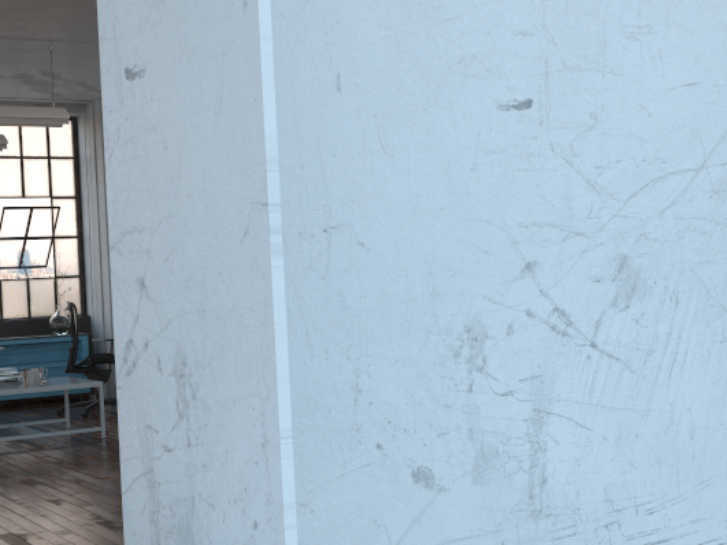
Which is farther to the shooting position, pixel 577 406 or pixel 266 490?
pixel 577 406

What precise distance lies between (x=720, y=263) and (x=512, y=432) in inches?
15.9

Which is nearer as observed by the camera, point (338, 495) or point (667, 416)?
point (338, 495)

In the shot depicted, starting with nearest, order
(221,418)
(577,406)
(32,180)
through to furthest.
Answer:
(221,418) → (577,406) → (32,180)

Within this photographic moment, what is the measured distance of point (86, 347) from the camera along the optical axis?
13.2 meters

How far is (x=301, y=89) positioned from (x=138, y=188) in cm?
26

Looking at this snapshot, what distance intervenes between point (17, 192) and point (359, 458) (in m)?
12.9

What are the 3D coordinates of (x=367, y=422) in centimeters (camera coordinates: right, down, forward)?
(0, 16, 133)

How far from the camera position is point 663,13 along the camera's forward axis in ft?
5.15

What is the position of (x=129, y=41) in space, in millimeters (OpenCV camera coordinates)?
(-215, -212, 1123)

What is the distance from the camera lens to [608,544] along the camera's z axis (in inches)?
58.8

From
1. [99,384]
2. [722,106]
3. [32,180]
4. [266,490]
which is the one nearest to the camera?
[266,490]

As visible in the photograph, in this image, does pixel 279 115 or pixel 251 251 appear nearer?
pixel 251 251

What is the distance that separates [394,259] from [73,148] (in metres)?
13.1

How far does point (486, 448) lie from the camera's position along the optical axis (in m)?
1.41

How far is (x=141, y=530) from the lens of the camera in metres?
1.15

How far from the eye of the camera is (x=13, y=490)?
7185mm

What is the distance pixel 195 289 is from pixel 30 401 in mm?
12851

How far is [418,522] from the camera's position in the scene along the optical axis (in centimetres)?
136

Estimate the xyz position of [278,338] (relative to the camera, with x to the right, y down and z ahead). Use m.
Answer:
(-0.06, 0.05, 0.89)

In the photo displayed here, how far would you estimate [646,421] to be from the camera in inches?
60.4

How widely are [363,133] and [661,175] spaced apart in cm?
45

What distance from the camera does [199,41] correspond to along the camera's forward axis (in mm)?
984
